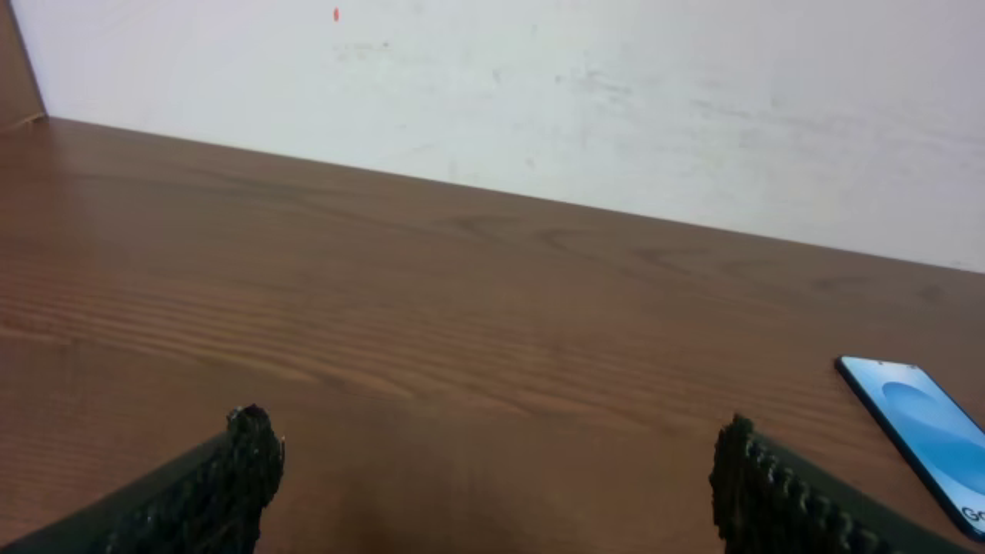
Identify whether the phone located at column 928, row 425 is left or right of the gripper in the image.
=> right
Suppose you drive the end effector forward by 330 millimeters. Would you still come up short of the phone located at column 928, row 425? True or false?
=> false
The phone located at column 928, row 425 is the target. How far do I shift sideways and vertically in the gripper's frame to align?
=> right 313 millimeters; down 182 millimeters
